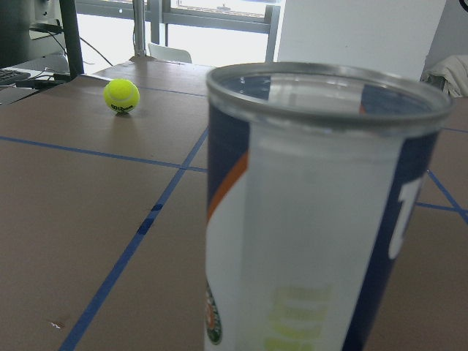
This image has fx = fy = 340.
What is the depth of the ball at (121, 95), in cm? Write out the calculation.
True size ≈ 6.8 cm
Opposite edges: (103, 95), (139, 95)
Size in the image = 139 − 103 = 36 px
Distance = focal length × true size / size in the image = 340 × 6.8 / 36 = 64.2 cm
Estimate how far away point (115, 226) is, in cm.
37.4
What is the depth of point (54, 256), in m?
0.33
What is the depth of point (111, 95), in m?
0.66
